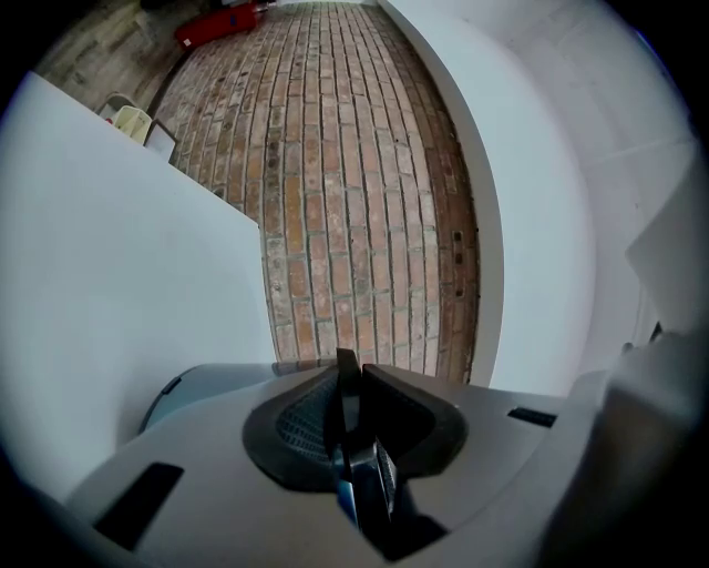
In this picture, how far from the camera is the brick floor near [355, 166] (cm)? 44.5 cm or so.
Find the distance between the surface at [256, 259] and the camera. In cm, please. The depth is 39.8 cm.
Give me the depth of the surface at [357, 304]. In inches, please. That's 18.7 in.
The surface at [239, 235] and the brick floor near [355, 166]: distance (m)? My estimate is 0.375 m.
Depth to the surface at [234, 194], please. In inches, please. That's 15.9 in.
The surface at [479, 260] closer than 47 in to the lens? yes
